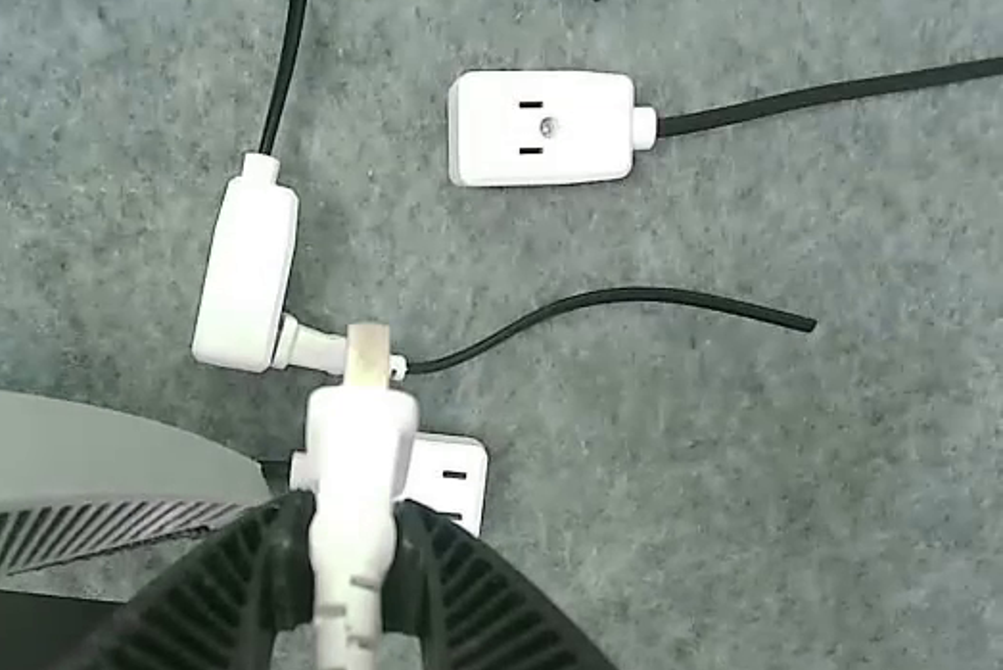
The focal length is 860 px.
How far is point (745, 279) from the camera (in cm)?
27.0
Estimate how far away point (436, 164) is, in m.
0.254
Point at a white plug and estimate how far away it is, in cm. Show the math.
Pixel: (545, 125)
Edge pixels: (449, 128), (656, 128)
Size in pixels = 656 - 449 = 207 px
Real size: about 5.9 cm
Depth = focal length * real size / size in pixels = 860 * 5.9 / 207 = 24.5 cm
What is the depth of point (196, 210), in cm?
24.8
